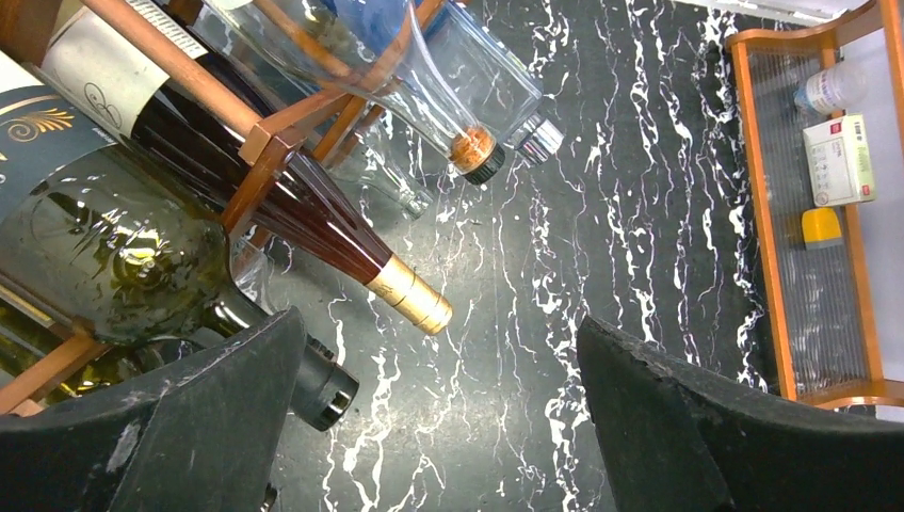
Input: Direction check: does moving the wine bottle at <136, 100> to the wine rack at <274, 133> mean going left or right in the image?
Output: right
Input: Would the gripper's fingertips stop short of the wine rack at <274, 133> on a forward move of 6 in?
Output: no
